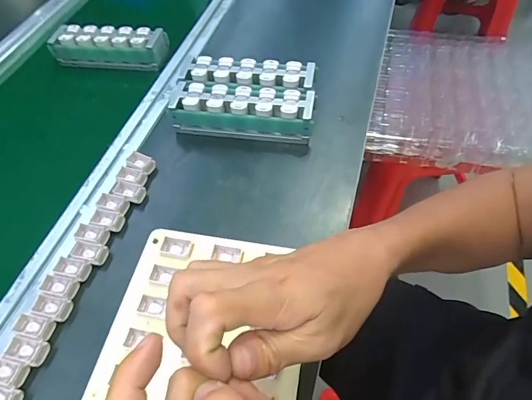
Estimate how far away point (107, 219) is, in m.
0.426
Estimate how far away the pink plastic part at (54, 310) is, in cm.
37.4
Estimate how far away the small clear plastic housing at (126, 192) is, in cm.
45.1
